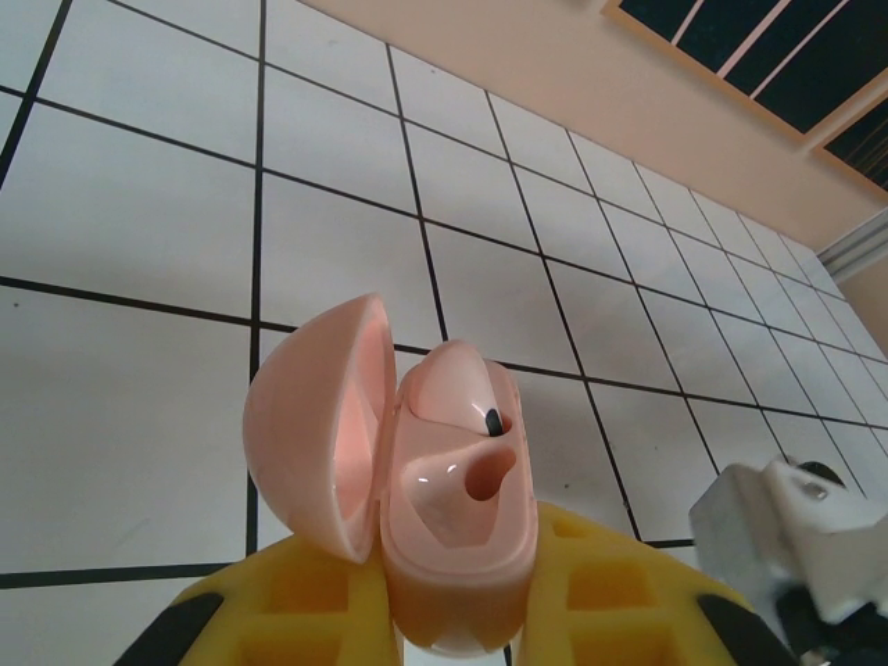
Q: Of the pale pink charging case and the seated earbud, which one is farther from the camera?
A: I think the seated earbud.
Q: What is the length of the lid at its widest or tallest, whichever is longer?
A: Probably 3cm.
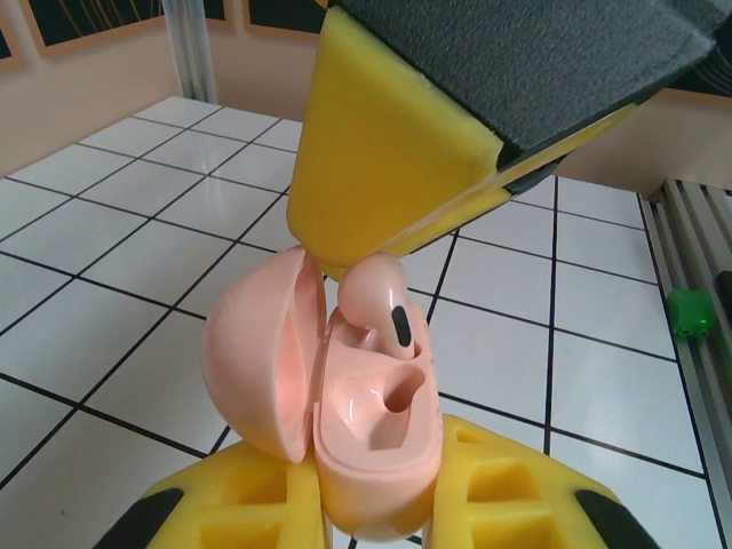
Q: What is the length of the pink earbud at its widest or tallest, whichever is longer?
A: Probably 2cm.
